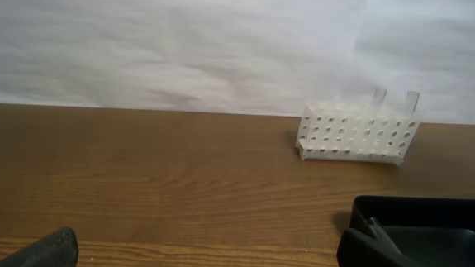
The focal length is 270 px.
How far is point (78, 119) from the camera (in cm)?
57.5
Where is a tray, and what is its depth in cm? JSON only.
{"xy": [418, 216], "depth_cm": 33.2}
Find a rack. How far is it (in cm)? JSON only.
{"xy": [357, 131], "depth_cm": 44.9}
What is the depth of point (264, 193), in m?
0.389
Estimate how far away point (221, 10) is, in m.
0.526
